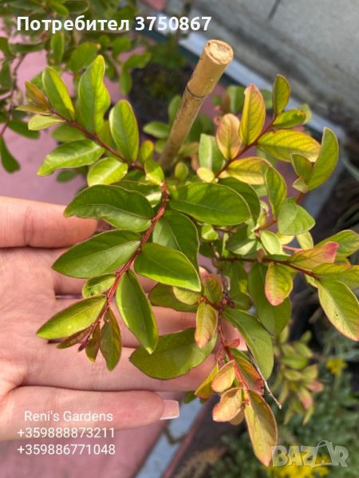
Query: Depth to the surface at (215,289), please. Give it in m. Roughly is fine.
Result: 0.28m
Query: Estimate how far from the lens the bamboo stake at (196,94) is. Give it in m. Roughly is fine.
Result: 0.28m
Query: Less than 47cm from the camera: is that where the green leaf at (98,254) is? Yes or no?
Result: yes
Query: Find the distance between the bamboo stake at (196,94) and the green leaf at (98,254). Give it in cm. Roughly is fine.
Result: 8cm
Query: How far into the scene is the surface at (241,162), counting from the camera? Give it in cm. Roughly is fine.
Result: 30cm
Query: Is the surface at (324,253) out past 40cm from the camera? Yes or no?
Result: no
